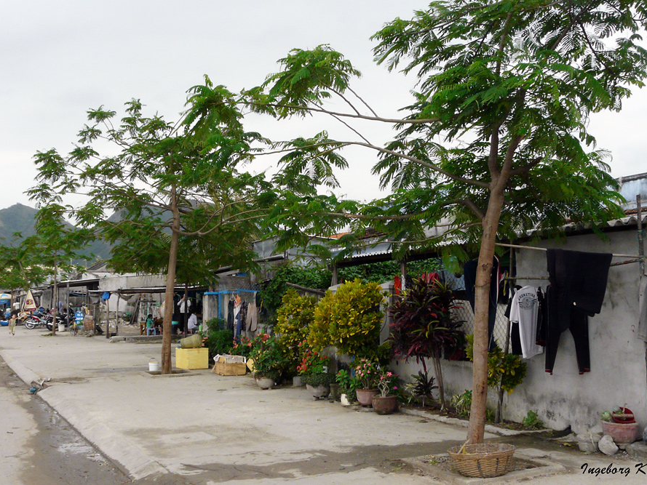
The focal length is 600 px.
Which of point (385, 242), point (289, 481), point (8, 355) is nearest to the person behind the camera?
point (289, 481)

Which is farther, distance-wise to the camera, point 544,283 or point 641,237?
point 544,283

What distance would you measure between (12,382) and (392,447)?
11798 millimetres

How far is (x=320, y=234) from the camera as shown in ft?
24.6

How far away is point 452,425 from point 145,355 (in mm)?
14662

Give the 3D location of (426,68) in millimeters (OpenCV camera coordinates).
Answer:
(1229, -2084, 7181)

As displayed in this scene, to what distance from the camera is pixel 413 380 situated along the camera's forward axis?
34.9ft

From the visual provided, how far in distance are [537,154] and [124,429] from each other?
6.85m

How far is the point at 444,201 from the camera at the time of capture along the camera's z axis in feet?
23.0

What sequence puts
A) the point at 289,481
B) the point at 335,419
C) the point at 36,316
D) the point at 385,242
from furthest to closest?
the point at 36,316 → the point at 335,419 → the point at 385,242 → the point at 289,481

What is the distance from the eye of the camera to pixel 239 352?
16269 mm

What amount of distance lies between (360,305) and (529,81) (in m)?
5.71

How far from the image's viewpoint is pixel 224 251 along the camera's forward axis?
16.0 meters

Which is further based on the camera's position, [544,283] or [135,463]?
[544,283]

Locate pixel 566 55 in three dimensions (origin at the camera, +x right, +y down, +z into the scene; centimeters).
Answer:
(268, -206, 662)

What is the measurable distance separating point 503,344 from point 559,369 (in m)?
1.08

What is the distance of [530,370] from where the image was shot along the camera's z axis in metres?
8.52

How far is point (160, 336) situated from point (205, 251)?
13.6m

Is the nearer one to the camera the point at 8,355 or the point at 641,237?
the point at 641,237

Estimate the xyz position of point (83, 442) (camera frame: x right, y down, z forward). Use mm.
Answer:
(-3478, 2898, 8612)

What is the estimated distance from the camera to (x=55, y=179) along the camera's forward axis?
14.8 meters

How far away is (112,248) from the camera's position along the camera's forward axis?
15703 mm

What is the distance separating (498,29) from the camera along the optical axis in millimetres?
6729
